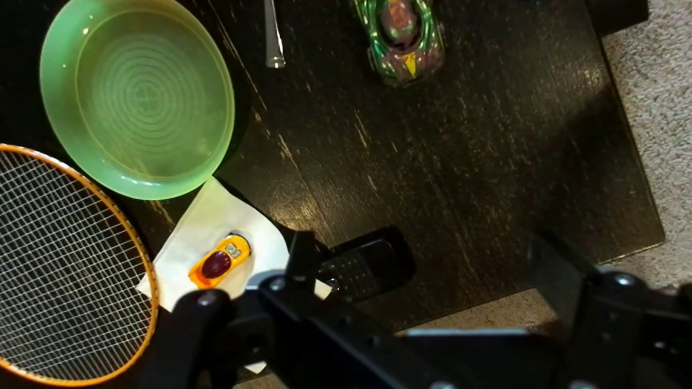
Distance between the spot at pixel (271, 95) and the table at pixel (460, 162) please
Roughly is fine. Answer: 7 in
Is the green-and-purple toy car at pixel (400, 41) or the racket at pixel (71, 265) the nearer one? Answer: the green-and-purple toy car
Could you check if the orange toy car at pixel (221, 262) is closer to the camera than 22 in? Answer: yes
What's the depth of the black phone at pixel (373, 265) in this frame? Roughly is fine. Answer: 15 in
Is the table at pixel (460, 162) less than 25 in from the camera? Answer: yes
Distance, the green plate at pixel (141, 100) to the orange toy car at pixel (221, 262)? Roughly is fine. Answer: 7 in
